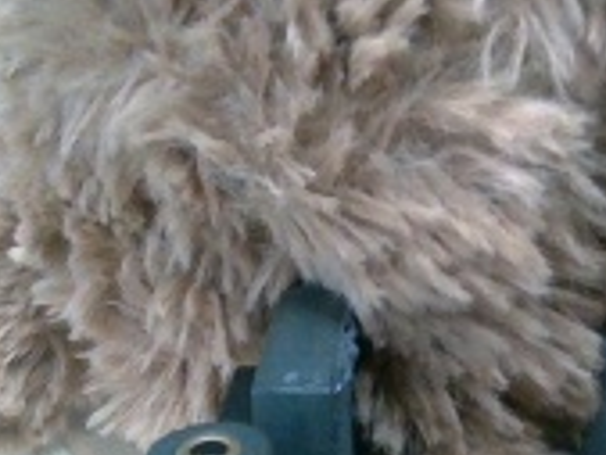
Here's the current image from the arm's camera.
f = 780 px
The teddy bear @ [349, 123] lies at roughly 8.1 centimetres from the camera.
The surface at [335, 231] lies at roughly 8.2 centimetres from the camera.
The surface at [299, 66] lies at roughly 8.1 centimetres from the camera.
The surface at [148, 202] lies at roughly 9.5 centimetres from the camera.
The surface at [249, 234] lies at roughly 9.0 centimetres from the camera.
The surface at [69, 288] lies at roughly 11.0 centimetres from the camera.
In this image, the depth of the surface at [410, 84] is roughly 7.9 centimetres.
